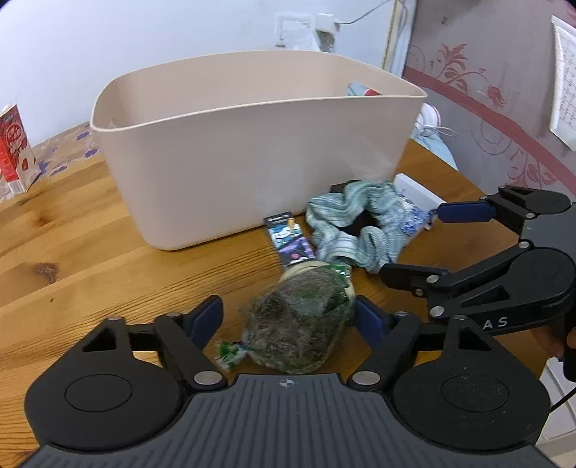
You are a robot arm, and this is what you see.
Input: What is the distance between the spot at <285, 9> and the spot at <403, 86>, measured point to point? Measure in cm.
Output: ~45.2 cm.
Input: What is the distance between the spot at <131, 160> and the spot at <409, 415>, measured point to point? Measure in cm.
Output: ~16.5 cm.
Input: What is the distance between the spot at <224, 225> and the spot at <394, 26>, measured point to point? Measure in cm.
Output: ~84.2 cm.
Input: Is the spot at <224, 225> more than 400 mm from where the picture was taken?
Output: No.
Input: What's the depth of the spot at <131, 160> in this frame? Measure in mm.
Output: ~129 mm.
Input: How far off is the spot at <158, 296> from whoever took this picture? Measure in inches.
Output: ~7.2 in.
